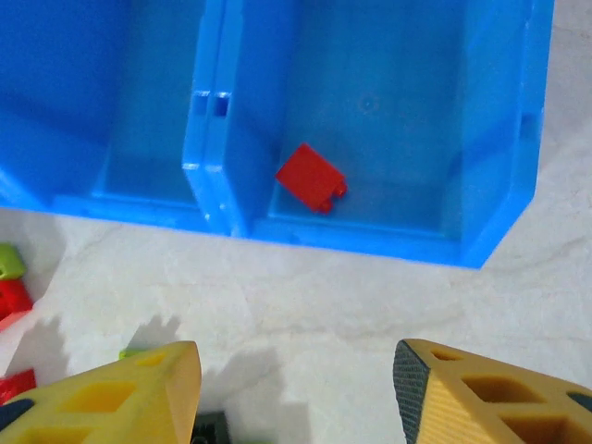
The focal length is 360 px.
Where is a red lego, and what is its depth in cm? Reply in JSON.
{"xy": [307, 175], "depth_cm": 25.1}
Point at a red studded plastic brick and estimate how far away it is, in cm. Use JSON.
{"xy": [15, 384], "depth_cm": 30.3}
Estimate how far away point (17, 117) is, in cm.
23.1
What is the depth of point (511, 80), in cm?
17.3
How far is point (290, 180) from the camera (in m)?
0.253
